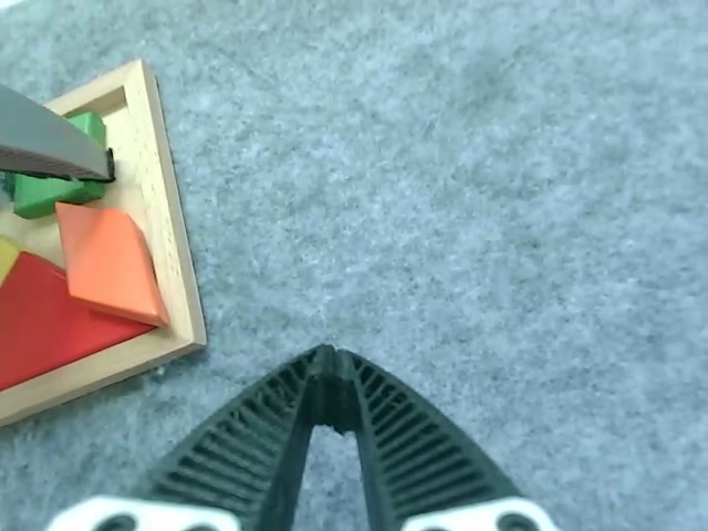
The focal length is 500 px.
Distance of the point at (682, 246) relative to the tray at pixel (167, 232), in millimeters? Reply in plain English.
That's roughly 159 mm.
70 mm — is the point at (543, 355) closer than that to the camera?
No
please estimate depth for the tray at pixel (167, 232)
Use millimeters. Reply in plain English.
Close to 172 mm.
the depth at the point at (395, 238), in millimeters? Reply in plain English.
The camera is 160 mm from the point at (395, 238).
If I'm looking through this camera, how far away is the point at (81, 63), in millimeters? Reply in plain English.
Estimated at 220 mm.
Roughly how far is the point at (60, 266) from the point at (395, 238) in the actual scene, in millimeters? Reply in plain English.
About 128 mm apart.
